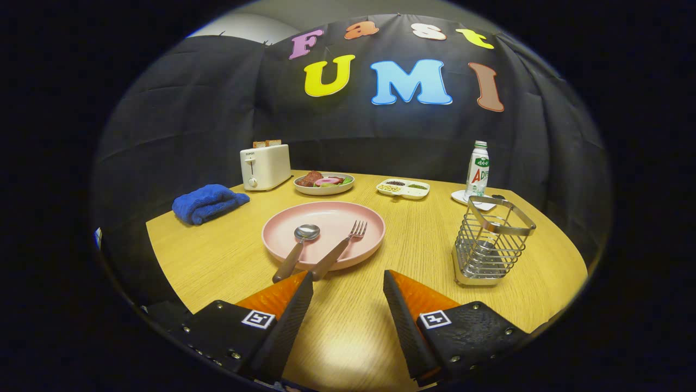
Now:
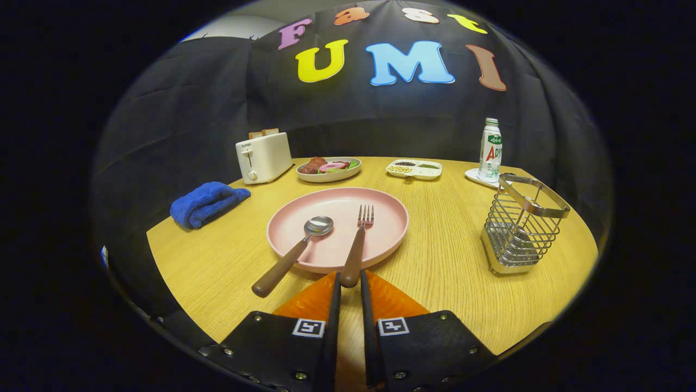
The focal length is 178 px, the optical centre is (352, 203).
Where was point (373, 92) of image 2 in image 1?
[373, 111]
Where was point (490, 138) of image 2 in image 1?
[477, 161]
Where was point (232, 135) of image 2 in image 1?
[237, 141]
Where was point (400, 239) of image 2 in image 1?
[373, 248]
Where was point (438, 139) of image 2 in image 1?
[430, 160]
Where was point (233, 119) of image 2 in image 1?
[239, 125]
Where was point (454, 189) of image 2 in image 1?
[438, 208]
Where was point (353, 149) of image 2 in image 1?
[348, 166]
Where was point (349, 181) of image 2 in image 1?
[341, 196]
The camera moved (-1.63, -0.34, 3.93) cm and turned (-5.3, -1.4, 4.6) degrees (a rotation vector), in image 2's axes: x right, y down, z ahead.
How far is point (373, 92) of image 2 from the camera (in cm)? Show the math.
Match in image 1: (373, 111)
Lens distortion: too large to triangulate
Depth ≈ 59.4 cm
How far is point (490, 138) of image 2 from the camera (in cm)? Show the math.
Match in image 1: (477, 161)
Lens distortion: too large to triangulate
Depth ≈ 31.5 cm
